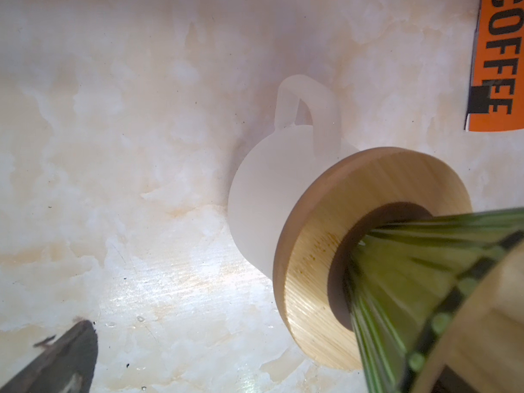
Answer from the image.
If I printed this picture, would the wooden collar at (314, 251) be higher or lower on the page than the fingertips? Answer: Higher.
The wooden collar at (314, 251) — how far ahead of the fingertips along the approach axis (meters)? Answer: Approx. 0.028 m.
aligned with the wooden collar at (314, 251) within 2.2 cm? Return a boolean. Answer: false
